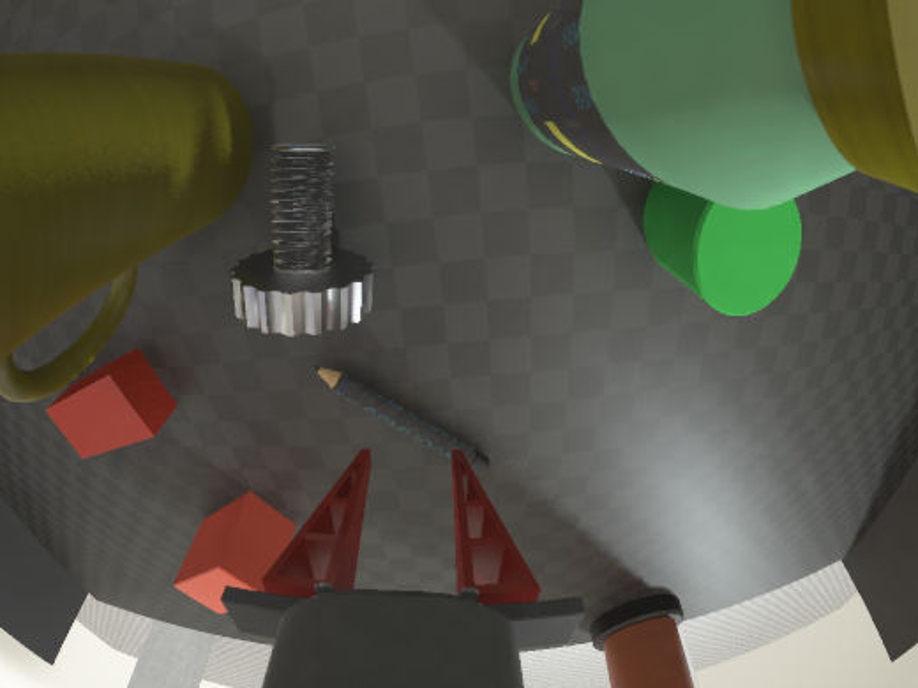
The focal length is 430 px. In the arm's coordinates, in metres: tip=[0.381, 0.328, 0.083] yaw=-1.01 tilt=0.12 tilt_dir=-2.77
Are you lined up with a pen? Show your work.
Pen: pixel (399, 417)
Spot straight below the gripper: (413, 432)
Offset right in the image ≈ -0.005 m
Offset up in the image ≈ 0.008 m
Image right, in the arm's axes = (cos(yaw), sin(yaw)) = (cos(-1.01), sin(-1.01)) = (0.532, -0.847)
Image up, in the arm's axes = (-sin(yaw), cos(yaw)) = (0.847, 0.532)
Move = offset right × image right + offset up × image up = -0.005 × (0.532, -0.847) + 0.008 × (0.847, 0.532) = (0.004, 0.008) m
Target = tip + move = (0.381, 0.328) + (0.004, 0.008) = (0.385, 0.336) m
Length of the move = √(0.004² + 0.008²) = 0.009 m
Lined up (within 0.02 m)? 0.009 < 0.02, so yes
